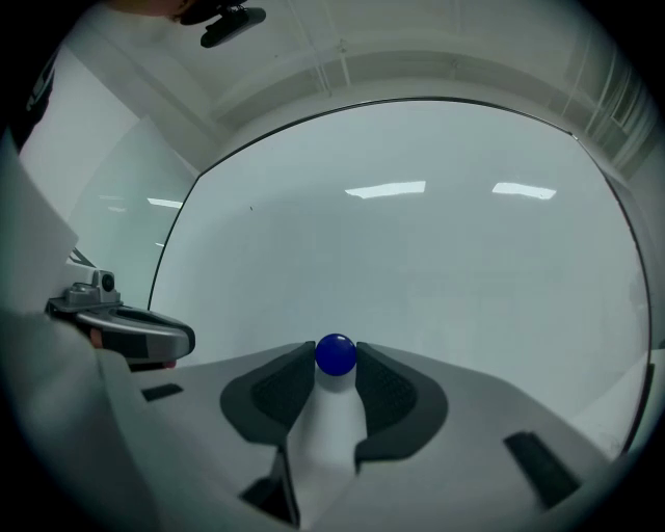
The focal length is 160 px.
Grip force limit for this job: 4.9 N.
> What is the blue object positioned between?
It is between the two dark pads of the gripper.
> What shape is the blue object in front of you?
The blue object is round, like a ball.
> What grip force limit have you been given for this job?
4.9 N
> Let me know the depth of the pale board @ [436, 261].
12.7 cm
> What distance separates the spot at pixel [395, 302] from the camera?
12.7 cm
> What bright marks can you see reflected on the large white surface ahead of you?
Bright white light strips
